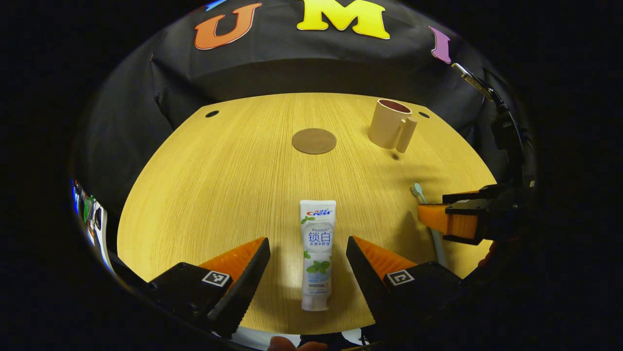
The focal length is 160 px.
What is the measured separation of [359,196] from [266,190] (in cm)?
13.1

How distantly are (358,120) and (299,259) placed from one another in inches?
13.79

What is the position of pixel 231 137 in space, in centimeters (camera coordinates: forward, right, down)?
(29.4, -17.2, -9.8)

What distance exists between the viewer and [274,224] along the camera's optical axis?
177 millimetres

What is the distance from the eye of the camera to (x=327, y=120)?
33.8 cm

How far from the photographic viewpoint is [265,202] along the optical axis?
0.197m

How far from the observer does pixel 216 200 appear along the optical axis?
0.637ft

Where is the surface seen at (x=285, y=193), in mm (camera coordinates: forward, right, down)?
(207, -35, 25)

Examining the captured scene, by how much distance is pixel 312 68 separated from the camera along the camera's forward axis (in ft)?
1.317

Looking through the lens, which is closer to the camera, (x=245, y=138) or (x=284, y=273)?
(x=284, y=273)

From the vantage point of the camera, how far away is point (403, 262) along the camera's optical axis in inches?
3.28

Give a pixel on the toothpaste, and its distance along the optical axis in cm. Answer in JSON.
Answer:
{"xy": [317, 253], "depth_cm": 13.5}

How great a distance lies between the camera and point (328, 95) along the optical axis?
0.460 metres

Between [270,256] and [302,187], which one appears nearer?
[270,256]

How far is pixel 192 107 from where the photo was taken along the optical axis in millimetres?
438

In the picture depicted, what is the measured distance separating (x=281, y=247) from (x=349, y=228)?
3.32 inches

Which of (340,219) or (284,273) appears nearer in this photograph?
(284,273)

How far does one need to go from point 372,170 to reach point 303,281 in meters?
0.203

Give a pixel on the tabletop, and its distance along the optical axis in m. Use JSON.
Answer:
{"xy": [218, 185], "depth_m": 0.212}
